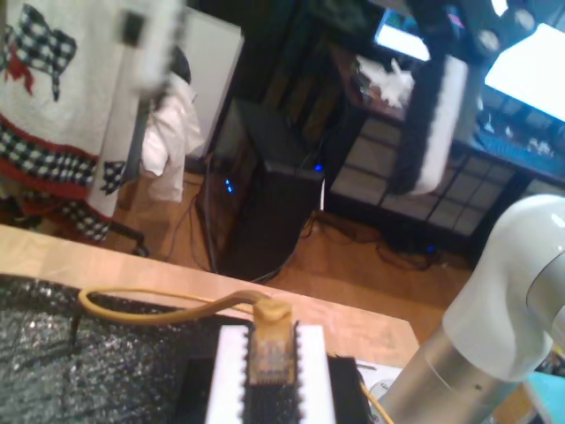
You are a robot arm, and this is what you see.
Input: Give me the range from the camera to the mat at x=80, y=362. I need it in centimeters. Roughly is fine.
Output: 45 centimeters
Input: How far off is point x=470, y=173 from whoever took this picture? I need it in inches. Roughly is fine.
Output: 108 inches
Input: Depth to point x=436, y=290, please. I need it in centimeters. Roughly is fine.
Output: 257 centimeters
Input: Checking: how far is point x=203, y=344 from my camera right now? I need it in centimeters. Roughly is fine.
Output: 52 centimeters
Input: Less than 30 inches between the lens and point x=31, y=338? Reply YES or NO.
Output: YES
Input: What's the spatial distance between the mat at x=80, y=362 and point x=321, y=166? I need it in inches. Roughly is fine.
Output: 61 inches
